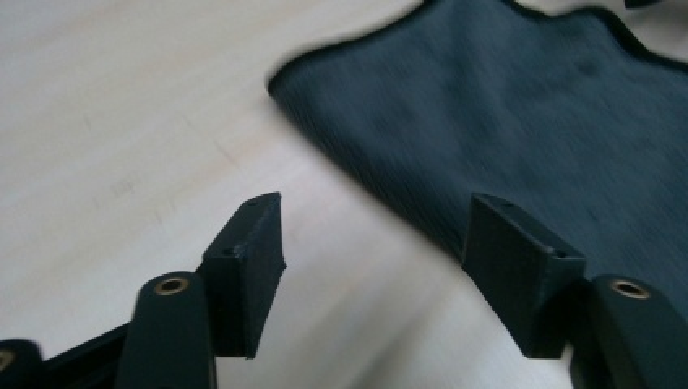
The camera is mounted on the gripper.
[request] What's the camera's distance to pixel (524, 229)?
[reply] 0.077 meters
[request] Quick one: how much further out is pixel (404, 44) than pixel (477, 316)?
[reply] 0.083 meters
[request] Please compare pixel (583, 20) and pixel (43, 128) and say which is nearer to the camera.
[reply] Pixel (43, 128)
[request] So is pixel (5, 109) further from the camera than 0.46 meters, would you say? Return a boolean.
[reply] False
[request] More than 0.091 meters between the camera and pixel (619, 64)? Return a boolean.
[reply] True
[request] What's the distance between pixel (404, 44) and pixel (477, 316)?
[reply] 0.161 meters
